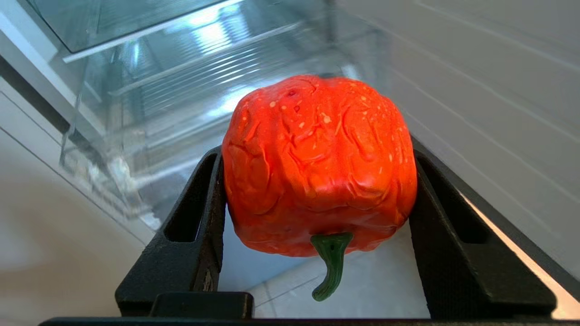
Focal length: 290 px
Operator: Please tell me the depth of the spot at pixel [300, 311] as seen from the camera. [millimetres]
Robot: 1080 mm
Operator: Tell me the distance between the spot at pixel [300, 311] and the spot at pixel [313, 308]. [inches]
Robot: 2.0 in
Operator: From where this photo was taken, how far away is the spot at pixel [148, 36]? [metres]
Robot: 0.517 m
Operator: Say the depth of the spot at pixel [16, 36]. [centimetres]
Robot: 43.8 cm
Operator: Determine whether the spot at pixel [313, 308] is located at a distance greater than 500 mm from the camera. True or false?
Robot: true
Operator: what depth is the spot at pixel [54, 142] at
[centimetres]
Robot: 56.6 cm
